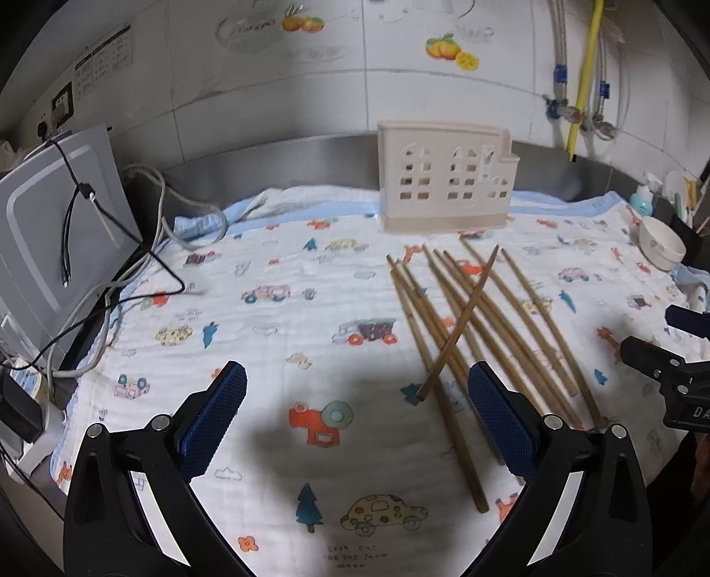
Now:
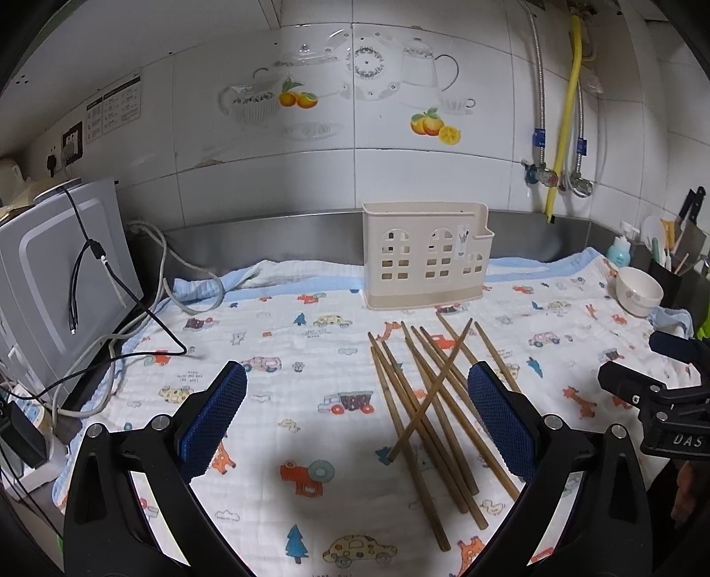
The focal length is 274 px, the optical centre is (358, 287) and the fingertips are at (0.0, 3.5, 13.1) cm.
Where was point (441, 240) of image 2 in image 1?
[464, 159]
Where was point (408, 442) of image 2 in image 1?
[439, 378]
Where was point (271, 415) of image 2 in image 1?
[279, 350]
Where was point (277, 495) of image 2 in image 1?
[285, 447]
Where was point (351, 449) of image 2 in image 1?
[372, 388]
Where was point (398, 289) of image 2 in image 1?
[418, 211]
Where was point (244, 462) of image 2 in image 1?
[247, 407]
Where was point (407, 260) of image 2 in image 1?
[428, 178]
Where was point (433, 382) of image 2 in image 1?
[463, 310]
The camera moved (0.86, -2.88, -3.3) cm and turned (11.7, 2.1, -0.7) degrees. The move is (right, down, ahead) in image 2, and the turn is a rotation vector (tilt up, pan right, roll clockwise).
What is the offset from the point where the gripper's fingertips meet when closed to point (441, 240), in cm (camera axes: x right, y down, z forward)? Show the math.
In image 1: (464, 159)
Lens distortion: too large to triangulate
Depth by eye ≈ 34.7 cm
Right of the camera ≈ 11.0 cm
Down from the camera ≈ -6.1 cm
Offset = (right, down, depth) - fingertips = (11.0, -6.1, 34.7) - (0.0, 3.5, 13.1) = (11.0, -9.6, 21.6) cm
Between the fingers? no
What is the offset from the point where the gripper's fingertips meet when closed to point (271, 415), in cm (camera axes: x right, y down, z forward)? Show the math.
In image 1: (279, 350)
Lens distortion: too large to triangulate
Depth by eye ≈ 23.3 cm
Right of the camera ≈ -8.3 cm
Down from the camera ≈ 12.3 cm
Offset = (right, down, depth) - fingertips = (-8.3, 12.3, 23.3) - (0.0, 3.5, 13.1) = (-8.3, 8.8, 10.2) cm
Between the fingers? no
